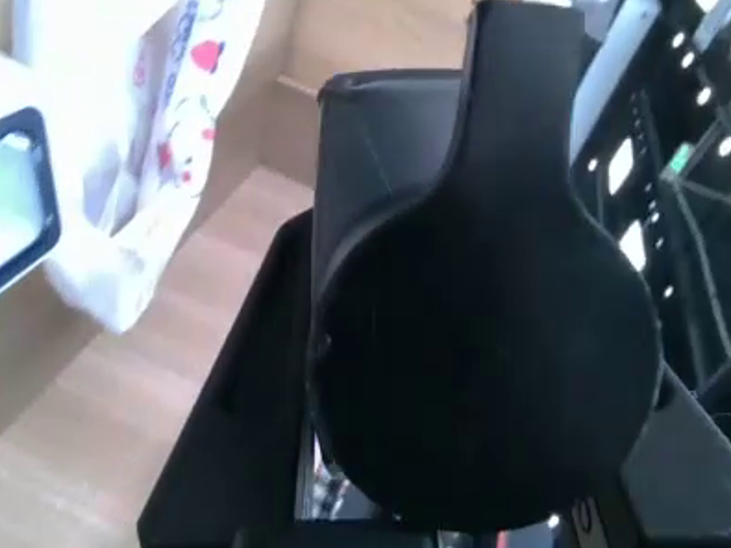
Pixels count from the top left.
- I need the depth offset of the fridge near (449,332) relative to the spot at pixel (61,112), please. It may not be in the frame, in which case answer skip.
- skip
- Point to the bag. It may not be in the frame, in which case answer skip.
- (171,136)
- Which would the camera see as farther away: the spot at pixel (134,204) or the spot at pixel (276,150)?
- the spot at pixel (276,150)
- In the actual world, the spot at pixel (52,74) is how far from the can near (406,384)? It may not be in the frame, in which case answer skip.
- skip
